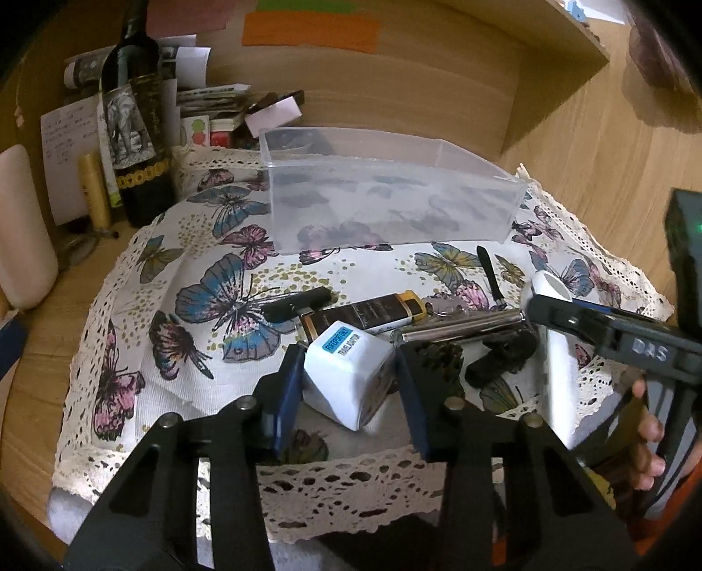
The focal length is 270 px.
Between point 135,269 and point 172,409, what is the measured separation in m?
0.138

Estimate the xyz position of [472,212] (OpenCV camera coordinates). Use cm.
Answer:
(11.9, -7.0, 24.1)

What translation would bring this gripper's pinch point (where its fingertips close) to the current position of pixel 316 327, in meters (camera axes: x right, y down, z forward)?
(-0.019, -0.011, 0.014)

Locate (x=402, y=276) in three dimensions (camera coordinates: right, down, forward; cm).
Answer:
(3.9, -0.6, 20.3)

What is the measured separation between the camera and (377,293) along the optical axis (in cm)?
18.6

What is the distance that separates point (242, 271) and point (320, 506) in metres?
0.156

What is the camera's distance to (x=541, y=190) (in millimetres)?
380

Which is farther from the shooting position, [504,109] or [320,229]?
[504,109]

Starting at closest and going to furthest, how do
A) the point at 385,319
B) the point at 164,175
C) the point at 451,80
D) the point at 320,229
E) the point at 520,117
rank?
the point at 385,319 < the point at 320,229 < the point at 164,175 < the point at 451,80 < the point at 520,117

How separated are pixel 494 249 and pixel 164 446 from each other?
11.93 inches

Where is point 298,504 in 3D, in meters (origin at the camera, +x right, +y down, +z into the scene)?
(-0.021, 0.088, 0.080)

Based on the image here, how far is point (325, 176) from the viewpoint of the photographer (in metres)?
0.170

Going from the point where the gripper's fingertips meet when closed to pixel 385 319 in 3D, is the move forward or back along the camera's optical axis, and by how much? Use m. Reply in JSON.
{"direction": "forward", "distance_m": 0.026}

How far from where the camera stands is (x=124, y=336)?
0.388ft

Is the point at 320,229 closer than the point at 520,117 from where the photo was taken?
Yes

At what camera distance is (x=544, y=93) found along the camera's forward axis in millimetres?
315

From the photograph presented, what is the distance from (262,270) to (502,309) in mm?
186

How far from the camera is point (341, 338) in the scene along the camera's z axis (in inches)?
4.19

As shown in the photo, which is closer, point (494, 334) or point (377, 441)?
point (377, 441)

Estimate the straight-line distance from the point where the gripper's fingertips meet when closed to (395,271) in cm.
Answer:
9.5

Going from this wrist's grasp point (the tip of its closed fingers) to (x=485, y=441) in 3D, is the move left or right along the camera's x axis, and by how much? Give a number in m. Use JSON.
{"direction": "right", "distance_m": 0.036}

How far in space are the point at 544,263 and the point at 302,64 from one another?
0.437 meters

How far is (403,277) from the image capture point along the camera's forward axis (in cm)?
20.2

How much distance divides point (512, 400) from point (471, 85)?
522 mm

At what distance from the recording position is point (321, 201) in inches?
7.24

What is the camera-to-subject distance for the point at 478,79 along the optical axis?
361mm

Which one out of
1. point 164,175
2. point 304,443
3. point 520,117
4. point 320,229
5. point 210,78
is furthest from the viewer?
point 520,117
